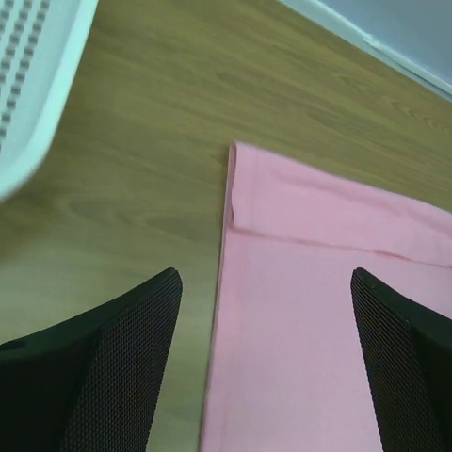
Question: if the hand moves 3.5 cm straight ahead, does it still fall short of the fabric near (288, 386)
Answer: No

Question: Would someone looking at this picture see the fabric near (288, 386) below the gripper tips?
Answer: Yes.

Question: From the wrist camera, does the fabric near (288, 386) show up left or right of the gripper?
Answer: The answer is right.

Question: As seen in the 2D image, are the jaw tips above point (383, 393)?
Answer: Yes.

